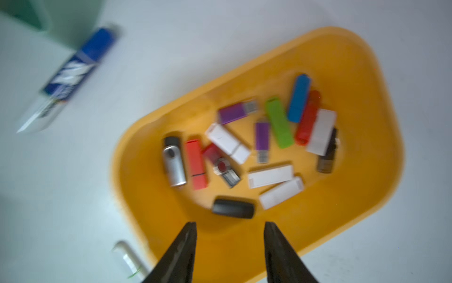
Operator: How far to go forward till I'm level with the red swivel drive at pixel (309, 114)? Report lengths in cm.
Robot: Approximately 11.8 cm.
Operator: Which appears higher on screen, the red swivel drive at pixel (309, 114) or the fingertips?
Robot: The red swivel drive at pixel (309, 114).
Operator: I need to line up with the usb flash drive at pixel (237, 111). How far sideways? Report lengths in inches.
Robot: 0.5 in right.
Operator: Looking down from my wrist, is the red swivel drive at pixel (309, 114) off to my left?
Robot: No.
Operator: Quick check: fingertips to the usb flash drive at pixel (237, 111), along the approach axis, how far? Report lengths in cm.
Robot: Approximately 11.2 cm.
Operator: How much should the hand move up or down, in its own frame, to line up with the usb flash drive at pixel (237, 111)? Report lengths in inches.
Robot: 1.4 in up.
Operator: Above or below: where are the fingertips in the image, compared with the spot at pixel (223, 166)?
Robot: Below.
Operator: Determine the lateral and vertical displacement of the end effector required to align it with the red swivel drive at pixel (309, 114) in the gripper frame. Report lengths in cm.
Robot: 9.8 cm right, 3.1 cm up.
